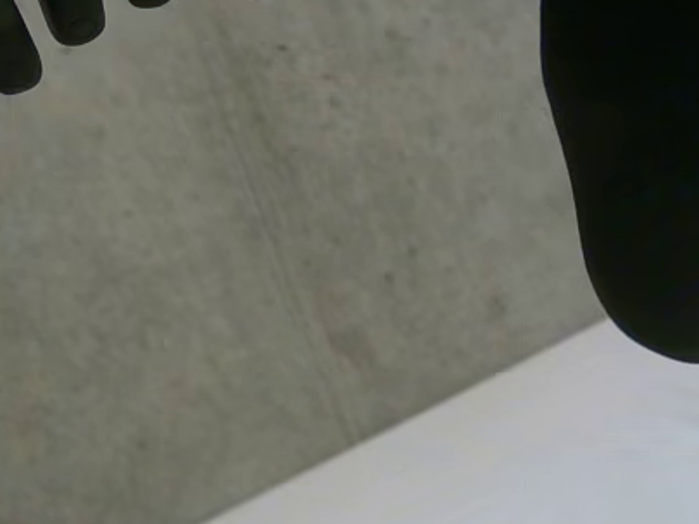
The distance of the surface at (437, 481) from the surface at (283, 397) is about 18.8 cm.
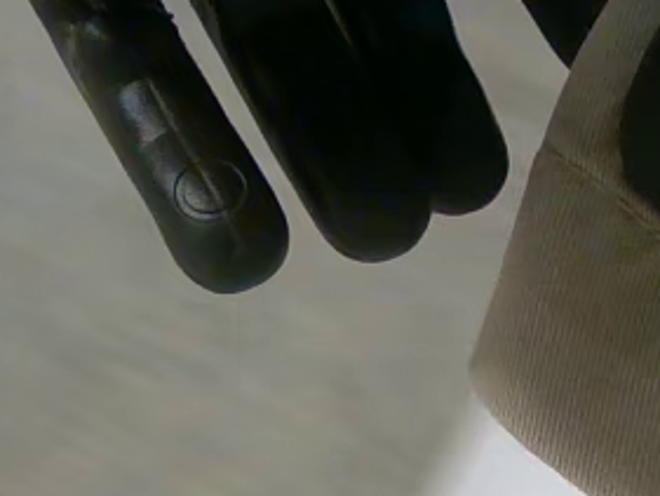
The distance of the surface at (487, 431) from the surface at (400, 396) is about 6.8 cm.
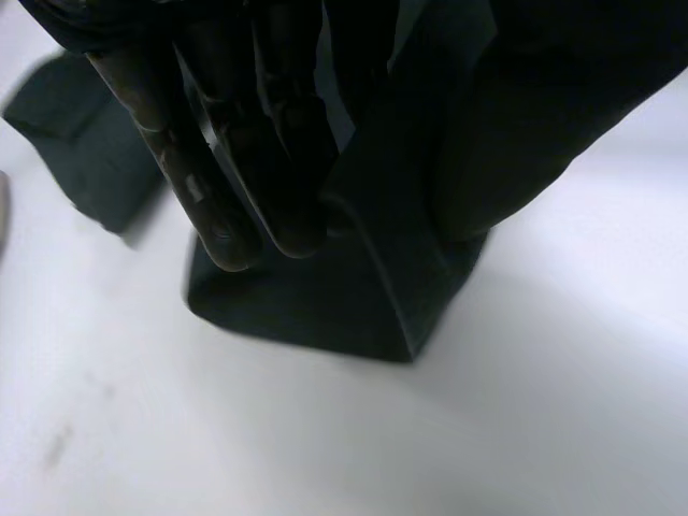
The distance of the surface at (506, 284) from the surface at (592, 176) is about 6.5 cm.
